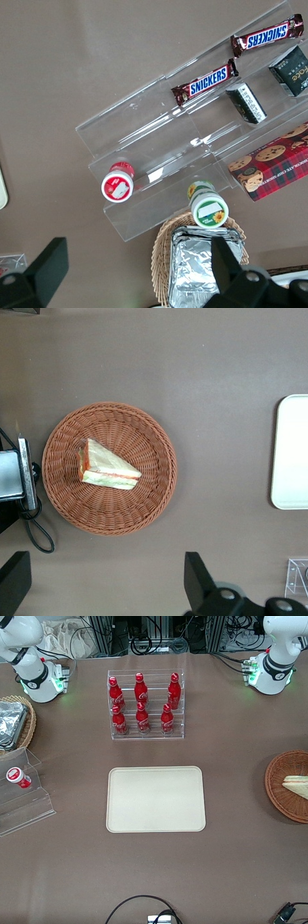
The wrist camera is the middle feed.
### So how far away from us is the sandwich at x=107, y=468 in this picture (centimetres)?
around 51.0 centimetres

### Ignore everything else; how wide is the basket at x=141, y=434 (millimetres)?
around 290 millimetres

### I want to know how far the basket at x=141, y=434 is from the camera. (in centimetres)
around 58.7 centimetres

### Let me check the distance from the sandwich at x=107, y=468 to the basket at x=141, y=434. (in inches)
around 5.1 inches

